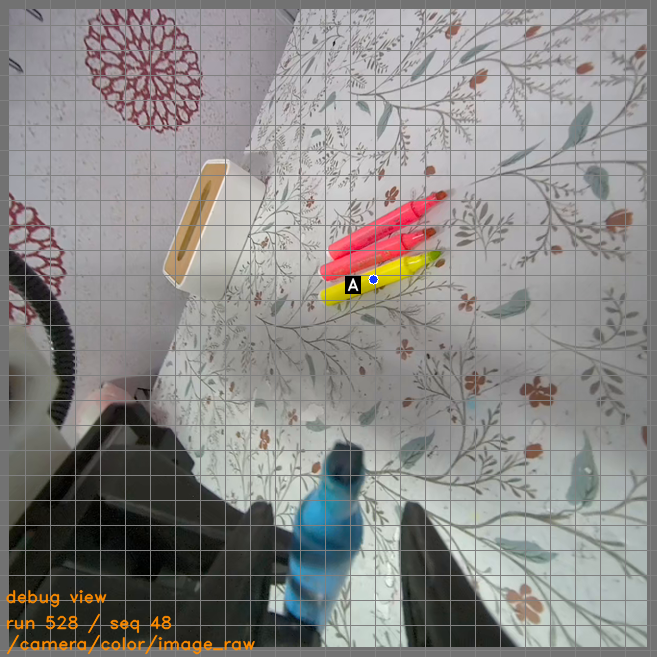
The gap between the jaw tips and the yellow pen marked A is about 21.4 cm.
